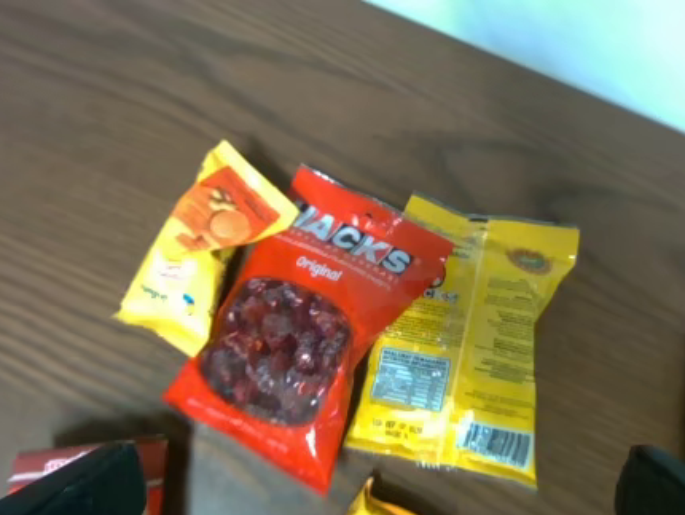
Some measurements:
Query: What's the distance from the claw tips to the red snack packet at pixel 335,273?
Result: It's 217 mm.
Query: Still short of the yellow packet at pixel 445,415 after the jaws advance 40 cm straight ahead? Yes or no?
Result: No
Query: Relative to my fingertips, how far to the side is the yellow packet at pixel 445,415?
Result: For the yellow packet at pixel 445,415: 39 mm to the right.
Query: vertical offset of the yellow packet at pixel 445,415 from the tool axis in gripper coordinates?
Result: The up/down offset of the yellow packet at pixel 445,415 from the tool axis, in the gripper's own frame, is 124 mm down.
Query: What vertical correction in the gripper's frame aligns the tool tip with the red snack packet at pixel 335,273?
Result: The up/down move of the end effector in its own frame that lines it up with the red snack packet at pixel 335,273 is 55 mm down.
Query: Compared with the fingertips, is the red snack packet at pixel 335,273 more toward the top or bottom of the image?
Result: The red snack packet at pixel 335,273 is nearer the top of the image than the fingertips.
